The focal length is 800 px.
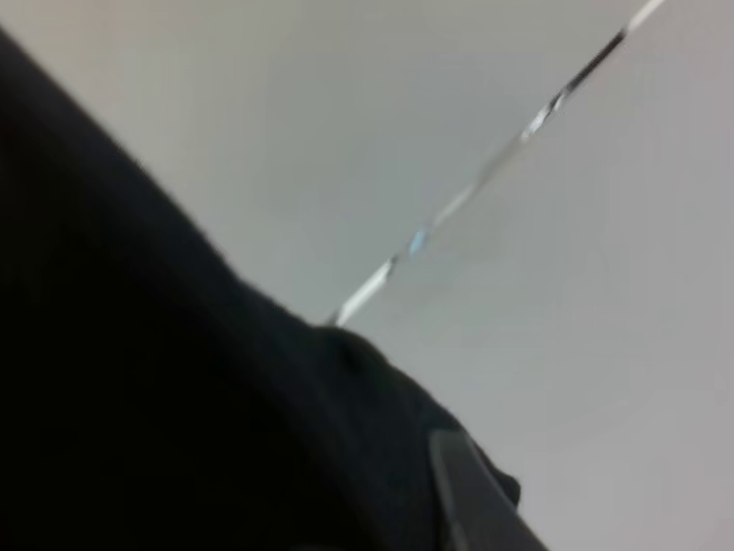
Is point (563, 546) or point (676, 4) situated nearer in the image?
point (676, 4)

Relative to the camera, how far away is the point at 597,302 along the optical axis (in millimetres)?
532

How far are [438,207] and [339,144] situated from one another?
0.080 metres

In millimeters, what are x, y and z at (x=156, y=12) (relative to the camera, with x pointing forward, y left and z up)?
(527, 136, 170)

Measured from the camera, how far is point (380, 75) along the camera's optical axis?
0.528m

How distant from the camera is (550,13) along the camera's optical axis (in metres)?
0.484

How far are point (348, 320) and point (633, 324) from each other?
0.197m

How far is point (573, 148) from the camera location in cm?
50.6

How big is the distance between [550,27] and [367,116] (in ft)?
0.424

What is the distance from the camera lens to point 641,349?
53.3 cm

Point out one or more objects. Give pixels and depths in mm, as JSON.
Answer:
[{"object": "grey panelled wall", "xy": [352, 125], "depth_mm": 543}]

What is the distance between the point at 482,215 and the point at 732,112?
6.32 inches

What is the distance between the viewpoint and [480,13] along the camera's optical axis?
19.61 inches

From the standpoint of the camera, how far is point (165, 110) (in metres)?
0.552

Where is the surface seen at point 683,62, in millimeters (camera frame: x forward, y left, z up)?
(476, -186, 125)

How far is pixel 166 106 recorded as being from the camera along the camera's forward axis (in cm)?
55.1
